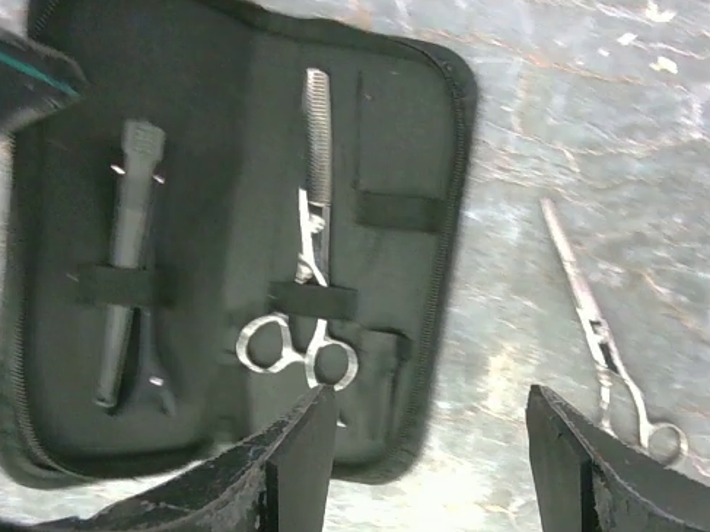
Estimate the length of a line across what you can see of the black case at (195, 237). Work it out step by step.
Physical size ≈ 21.4 cm
Endpoints: (11, 218), (449, 264)
Size in the image = √((449 − 11)² + (264 − 218)²) = 440 px
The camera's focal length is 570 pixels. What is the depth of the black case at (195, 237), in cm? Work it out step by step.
Distance from the camera = focal length × physical size / size in the image = 570 × 21.4 / 440 = 27.7 cm
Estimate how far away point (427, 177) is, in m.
0.28
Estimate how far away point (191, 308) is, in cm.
28.1
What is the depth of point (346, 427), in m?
0.29
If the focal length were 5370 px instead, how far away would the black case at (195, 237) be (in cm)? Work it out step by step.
Distance from the camera = focal length × physical size / size in the image = 5370 × 21.4 / 440 = 261.2 cm
